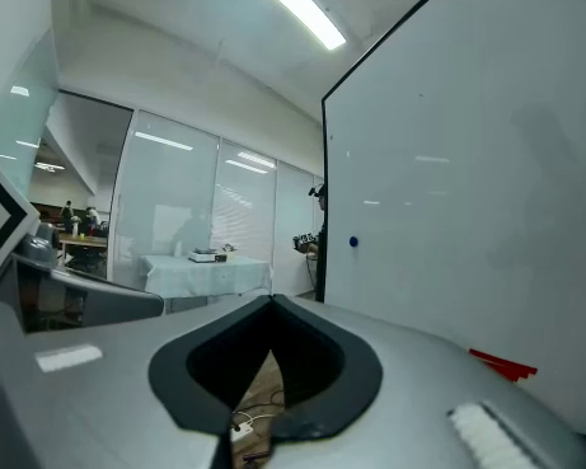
| proximity winner the point at (193, 78) vs the point at (290, 252) | The point at (193, 78) |
| measured distance the point at (366, 92) to the point at (322, 50) | 2.20 meters |
| the point at (294, 252) z distance from camera | 3.42 meters |
| the point at (395, 203) distance from lens | 0.44 meters |
| nearer to lens (the point at (277, 47) / the point at (366, 92)) | The point at (366, 92) |
| the point at (290, 252) → the point at (193, 78) length | 3.03 meters |
